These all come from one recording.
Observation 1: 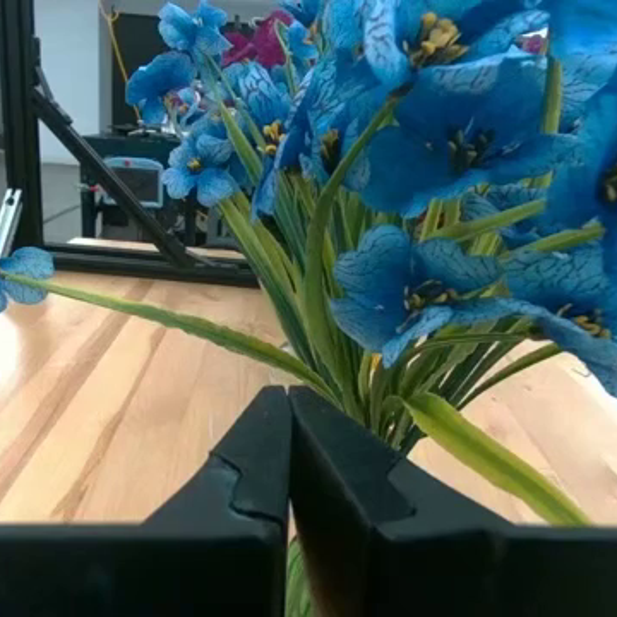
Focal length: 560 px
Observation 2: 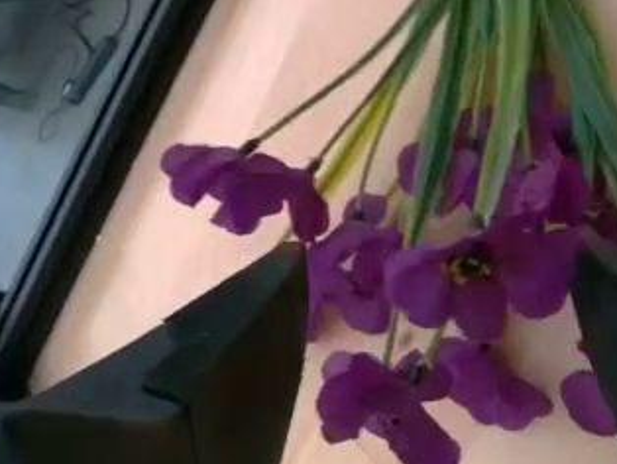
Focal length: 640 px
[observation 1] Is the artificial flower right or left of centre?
left
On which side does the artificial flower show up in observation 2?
right
